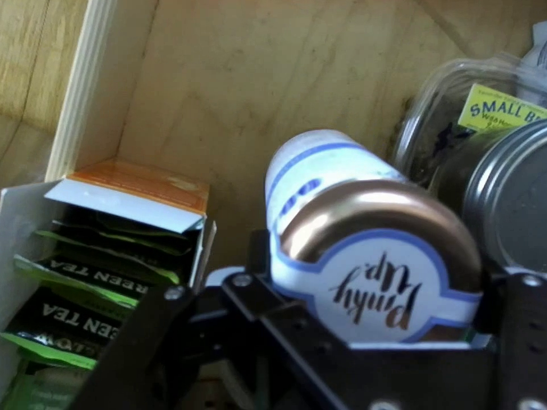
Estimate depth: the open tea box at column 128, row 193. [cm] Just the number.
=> 19.5
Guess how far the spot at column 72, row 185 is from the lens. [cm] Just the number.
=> 18.2
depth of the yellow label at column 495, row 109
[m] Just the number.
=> 0.252
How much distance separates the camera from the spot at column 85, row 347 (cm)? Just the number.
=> 18.3
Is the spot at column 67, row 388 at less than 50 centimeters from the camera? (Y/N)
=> Y
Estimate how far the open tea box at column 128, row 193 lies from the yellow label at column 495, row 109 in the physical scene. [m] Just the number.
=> 0.215
